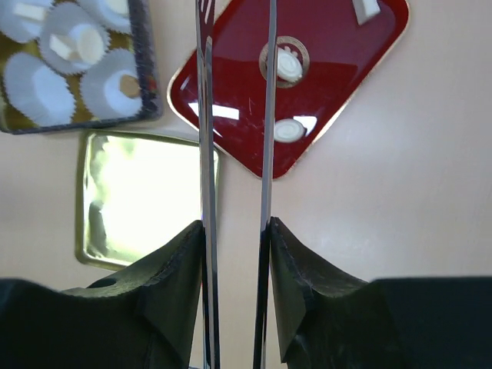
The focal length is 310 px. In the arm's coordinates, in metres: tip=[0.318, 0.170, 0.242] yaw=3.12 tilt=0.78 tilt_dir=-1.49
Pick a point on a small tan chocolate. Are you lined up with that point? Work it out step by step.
Small tan chocolate: pixel (128, 84)
Where the gripper would land if it went straight down: (262, 186)
Gap right in the image ≈ -0.148 m
Gap up in the image ≈ 0.119 m
Image right, in the arm's axes = (cos(yaw), sin(yaw)) = (cos(3.12), sin(3.12)) = (-1.000, 0.022)
Image up, in the arm's axes = (-sin(yaw), cos(yaw)) = (-0.022, -1.000)
Move = gap right × image right + gap up × image up = -0.148 × (-1.000, 0.022) + 0.119 × (-0.022, -1.000) = (0.145, -0.122) m
Target = tip + move = (0.318, 0.170) + (0.145, -0.122) = (0.463, 0.048) m
Distance to move = √(0.145² + (-0.122)²) = 0.189 m
Lined up (within 0.02 m)? 0.189 ≥ 0.02, so no
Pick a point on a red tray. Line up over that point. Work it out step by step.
Red tray: pixel (339, 50)
Where the gripper would land if it went straight down: (262, 186)
Gap right in the image ≈ 0.086 m
Gap up in the image ≈ 0.148 m
Image right, in the arm's axes = (cos(yaw), sin(yaw)) = (cos(3.12), sin(3.12)) = (-1.000, 0.022)
Image up, in the arm's axes = (-sin(yaw), cos(yaw)) = (-0.022, -1.000)
Move = gap right × image right + gap up × image up = 0.086 × (-1.000, 0.022) + 0.148 × (-0.022, -1.000) = (-0.089, -0.146) m
Target = tip + move = (0.318, 0.170) + (-0.089, -0.146) = (0.229, 0.024) m
Distance to move = √((-0.089)² + (-0.146)²) = 0.171 m
Lined up before moving (within 0.02 m)? 0.171 ≥ 0.02, so no
